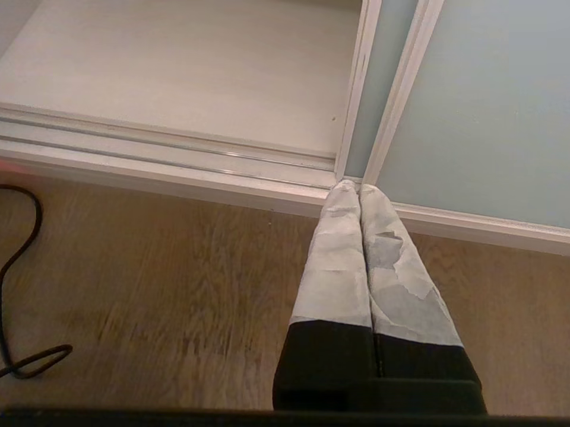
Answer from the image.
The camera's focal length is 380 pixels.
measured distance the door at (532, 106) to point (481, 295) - 40 cm
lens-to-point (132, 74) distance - 81 cm
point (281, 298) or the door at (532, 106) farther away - Point (281, 298)
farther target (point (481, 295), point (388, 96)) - Point (481, 295)
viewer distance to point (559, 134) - 45 cm
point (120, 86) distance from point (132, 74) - 4 cm
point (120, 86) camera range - 80 cm
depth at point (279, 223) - 76 cm
